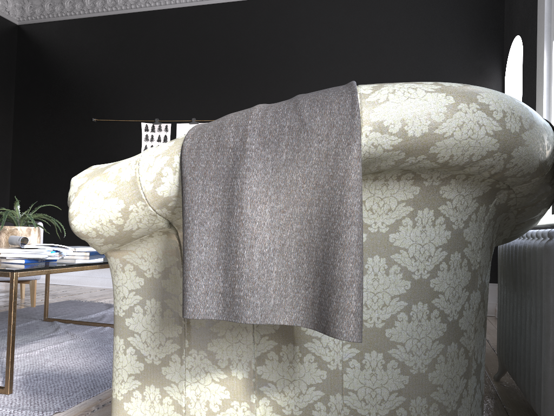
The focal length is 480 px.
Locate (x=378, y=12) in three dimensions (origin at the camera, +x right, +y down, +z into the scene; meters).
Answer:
(1.12, -2.25, 5.28)

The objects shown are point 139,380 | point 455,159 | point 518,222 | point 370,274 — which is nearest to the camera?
point 455,159

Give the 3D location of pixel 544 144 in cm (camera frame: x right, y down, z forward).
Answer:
(65, -18, 116)

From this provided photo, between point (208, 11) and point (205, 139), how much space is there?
538 centimetres

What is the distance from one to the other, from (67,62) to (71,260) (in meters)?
4.52

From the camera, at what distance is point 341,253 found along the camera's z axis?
964 mm

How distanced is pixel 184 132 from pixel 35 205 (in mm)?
2363

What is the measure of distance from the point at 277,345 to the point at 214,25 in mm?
5365

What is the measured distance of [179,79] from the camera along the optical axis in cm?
592

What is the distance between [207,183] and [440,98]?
53cm

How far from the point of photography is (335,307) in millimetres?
960

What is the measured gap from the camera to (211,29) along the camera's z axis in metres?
5.83

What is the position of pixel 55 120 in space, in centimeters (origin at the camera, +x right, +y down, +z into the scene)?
(-296, -130, 641)

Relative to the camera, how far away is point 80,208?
1163mm

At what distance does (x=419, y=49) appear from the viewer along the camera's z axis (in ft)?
16.9

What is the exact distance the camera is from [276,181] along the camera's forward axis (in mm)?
1023

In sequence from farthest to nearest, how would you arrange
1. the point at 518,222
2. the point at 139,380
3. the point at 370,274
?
the point at 518,222 > the point at 139,380 > the point at 370,274

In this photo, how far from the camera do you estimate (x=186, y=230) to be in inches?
40.4

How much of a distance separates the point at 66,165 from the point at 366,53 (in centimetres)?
406

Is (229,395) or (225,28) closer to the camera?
(229,395)

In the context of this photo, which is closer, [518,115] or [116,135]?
[518,115]

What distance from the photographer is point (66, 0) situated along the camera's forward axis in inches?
250

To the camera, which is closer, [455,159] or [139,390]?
[455,159]
